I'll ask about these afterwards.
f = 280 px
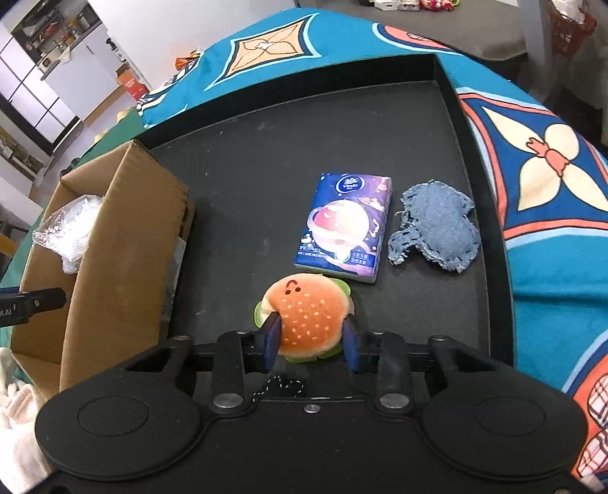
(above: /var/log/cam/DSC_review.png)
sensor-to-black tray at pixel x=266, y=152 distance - 26 centimeters.
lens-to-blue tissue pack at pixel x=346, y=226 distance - 18 centimeters.
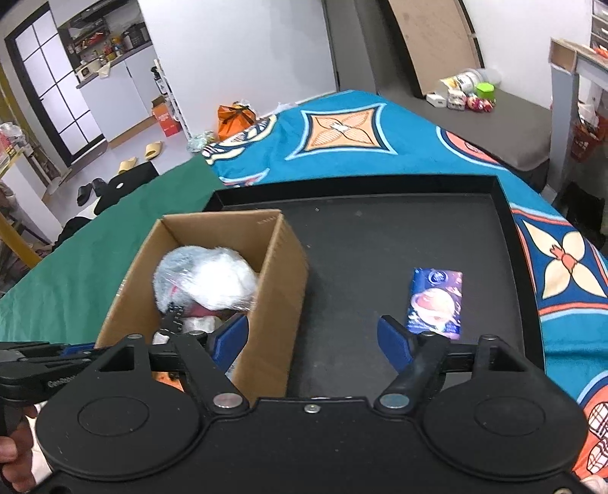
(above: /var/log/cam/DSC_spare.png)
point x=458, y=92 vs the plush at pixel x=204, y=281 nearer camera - The plush at pixel x=204, y=281.
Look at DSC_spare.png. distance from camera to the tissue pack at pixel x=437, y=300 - 24 centimeters.
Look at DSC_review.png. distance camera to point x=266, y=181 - 24 centimeters.
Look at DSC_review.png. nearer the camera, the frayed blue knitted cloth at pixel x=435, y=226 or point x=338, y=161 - The frayed blue knitted cloth at pixel x=435, y=226.
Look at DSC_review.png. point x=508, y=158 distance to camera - 18 centimeters.
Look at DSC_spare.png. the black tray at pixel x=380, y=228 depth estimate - 34 centimeters.
